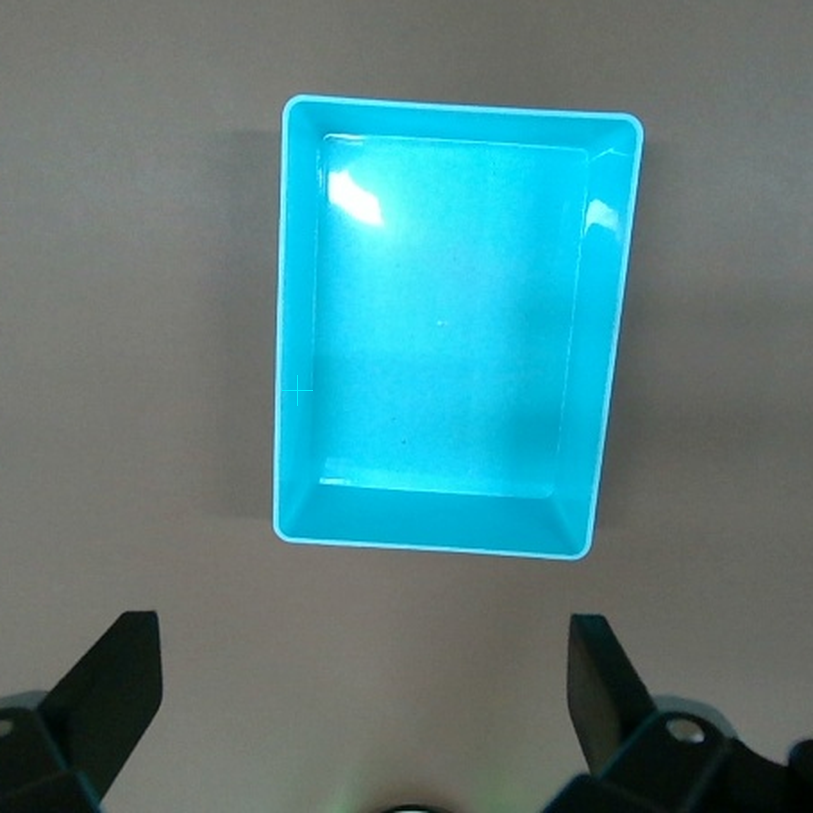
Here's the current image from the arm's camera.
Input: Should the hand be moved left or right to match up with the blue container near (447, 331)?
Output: right
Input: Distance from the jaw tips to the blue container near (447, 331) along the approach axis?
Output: 43.6 cm
